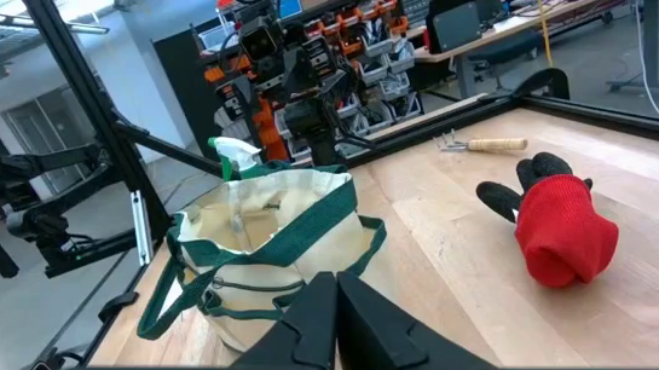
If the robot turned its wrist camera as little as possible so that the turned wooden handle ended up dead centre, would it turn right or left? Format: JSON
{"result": "right"}
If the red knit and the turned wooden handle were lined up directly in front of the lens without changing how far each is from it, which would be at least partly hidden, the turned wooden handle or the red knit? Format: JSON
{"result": "the turned wooden handle"}
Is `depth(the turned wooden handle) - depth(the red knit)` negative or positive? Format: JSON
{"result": "positive"}
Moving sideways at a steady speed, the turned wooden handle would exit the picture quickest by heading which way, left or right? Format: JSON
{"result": "right"}
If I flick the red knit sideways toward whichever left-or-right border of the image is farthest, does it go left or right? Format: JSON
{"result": "left"}
